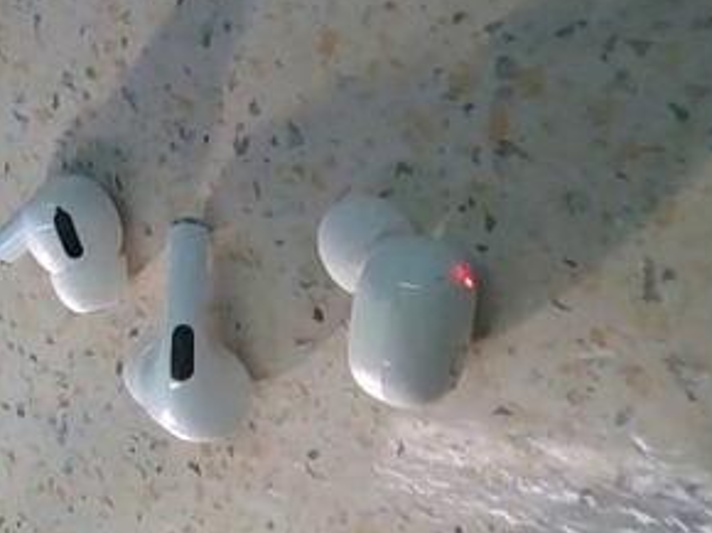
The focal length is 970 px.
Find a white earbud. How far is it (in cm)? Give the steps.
Pixel: (67, 224)
Endpoints: (29, 204), (119, 295)
Span in pixels = √((119 - 29)² + (295 - 204)²) = 128 px
Physical span ≈ 2.0 cm
Depth = focal length · physical span / span in pixels = 970 · 2.0 / 128 = 15.2 cm
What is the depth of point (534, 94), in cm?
11.2
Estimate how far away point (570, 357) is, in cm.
11.5
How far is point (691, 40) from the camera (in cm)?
10.0
